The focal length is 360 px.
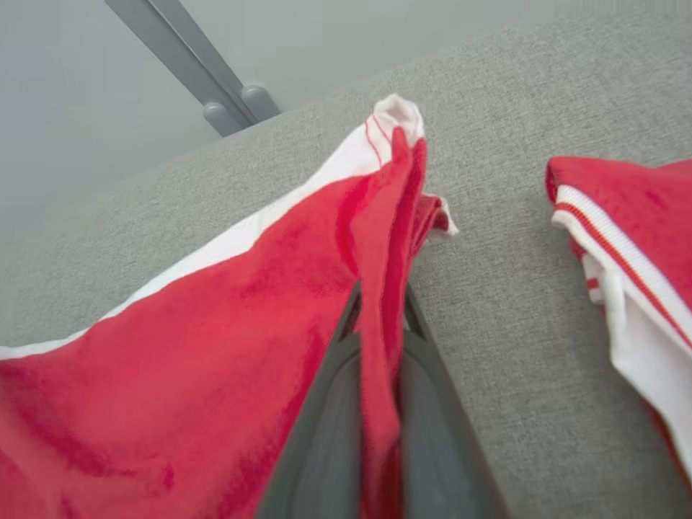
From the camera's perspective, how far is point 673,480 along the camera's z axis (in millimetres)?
104

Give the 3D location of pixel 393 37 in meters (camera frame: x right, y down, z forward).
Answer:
(0.067, -0.308, 0.484)

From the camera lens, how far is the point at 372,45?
0.494 metres

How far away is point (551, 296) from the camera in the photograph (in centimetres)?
14.1

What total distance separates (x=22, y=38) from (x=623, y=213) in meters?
0.674

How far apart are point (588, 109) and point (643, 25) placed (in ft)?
0.275

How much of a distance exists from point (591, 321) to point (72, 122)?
735 mm

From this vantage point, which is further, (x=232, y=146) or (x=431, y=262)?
(x=232, y=146)

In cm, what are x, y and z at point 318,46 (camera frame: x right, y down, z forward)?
(-3.8, -29.6, 49.2)

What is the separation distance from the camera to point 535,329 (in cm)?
13.8

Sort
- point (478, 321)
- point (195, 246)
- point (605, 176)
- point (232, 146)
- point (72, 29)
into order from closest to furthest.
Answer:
point (605, 176)
point (478, 321)
point (195, 246)
point (232, 146)
point (72, 29)

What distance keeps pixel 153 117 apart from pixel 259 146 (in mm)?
427

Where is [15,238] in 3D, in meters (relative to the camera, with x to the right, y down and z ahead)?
(-0.298, -0.019, 0.328)

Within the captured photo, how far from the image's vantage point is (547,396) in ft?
0.416

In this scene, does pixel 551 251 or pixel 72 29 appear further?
pixel 72 29

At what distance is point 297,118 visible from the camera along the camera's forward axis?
260 mm

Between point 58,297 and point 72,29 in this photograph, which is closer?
point 58,297

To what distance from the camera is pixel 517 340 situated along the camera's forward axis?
0.139 meters

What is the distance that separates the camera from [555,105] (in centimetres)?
18.5

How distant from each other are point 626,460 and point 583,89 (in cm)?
18.1

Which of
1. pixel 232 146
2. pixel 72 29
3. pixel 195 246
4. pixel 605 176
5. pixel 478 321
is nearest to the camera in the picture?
pixel 605 176

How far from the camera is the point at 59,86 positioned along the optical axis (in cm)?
52.1
